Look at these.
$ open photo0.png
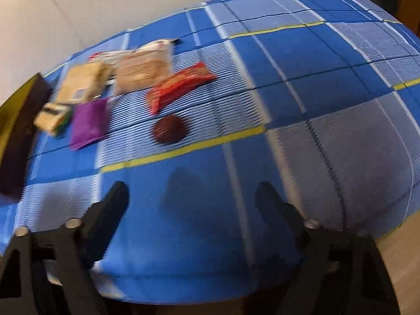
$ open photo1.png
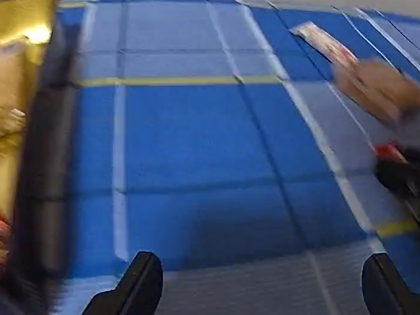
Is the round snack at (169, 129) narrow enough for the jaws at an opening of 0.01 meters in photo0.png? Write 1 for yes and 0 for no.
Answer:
0
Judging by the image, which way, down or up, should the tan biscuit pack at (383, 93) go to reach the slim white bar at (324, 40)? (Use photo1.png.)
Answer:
up
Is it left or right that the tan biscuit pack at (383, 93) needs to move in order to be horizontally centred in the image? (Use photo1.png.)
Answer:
left
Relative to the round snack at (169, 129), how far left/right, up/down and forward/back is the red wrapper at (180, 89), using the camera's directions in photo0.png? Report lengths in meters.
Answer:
0.007 meters right, 0.043 meters up, 0.035 meters forward
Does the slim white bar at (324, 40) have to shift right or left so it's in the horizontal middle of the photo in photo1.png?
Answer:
left
